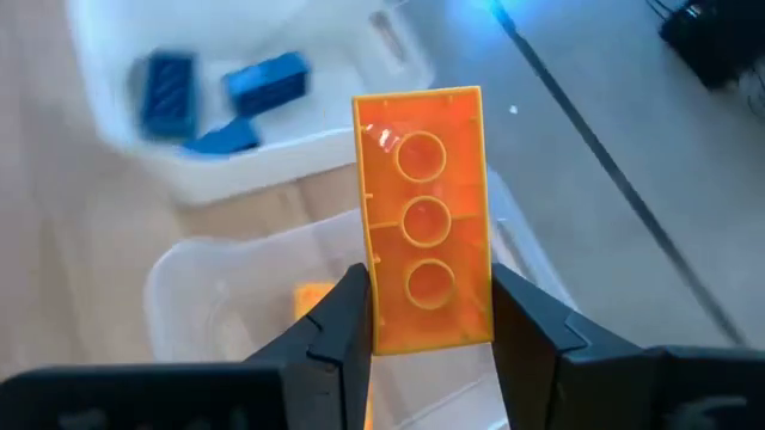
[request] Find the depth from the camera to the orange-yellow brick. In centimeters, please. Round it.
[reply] 9 cm
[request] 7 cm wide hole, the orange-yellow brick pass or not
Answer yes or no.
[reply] yes
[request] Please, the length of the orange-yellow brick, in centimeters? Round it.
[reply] 6 cm
